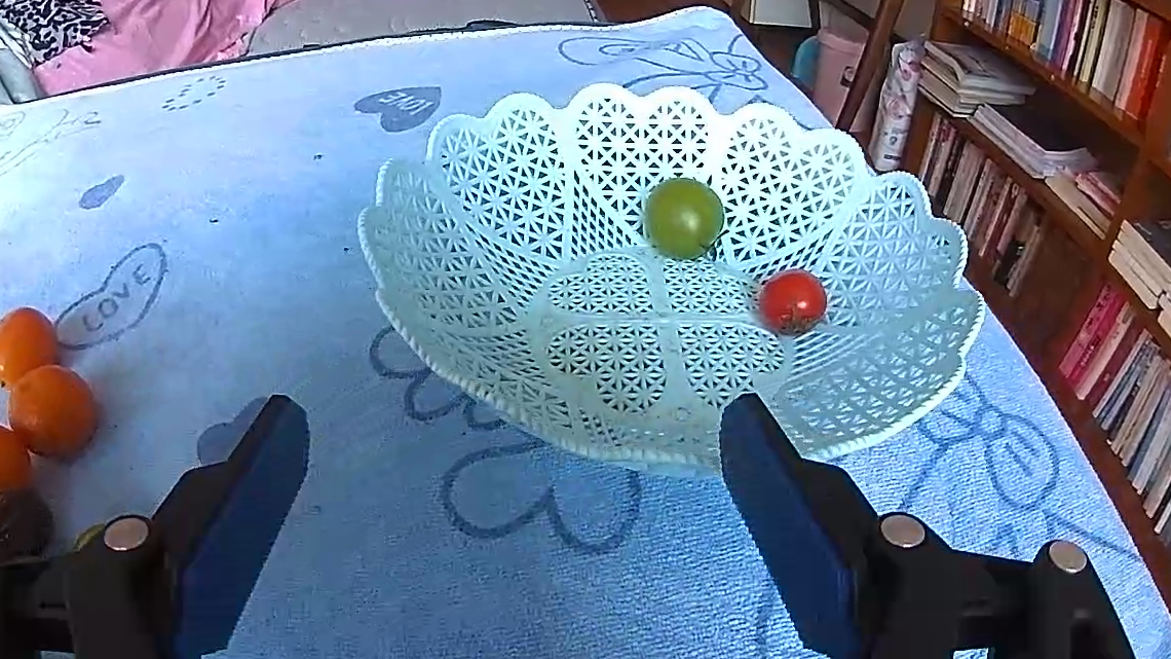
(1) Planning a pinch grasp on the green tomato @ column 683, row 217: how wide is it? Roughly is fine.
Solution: 3 cm
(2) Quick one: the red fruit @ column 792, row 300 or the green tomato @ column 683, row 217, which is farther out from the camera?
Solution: the green tomato
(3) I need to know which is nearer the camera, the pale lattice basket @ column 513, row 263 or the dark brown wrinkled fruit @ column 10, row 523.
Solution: the dark brown wrinkled fruit
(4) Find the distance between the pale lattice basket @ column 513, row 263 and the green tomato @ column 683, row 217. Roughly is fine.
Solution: 7 cm
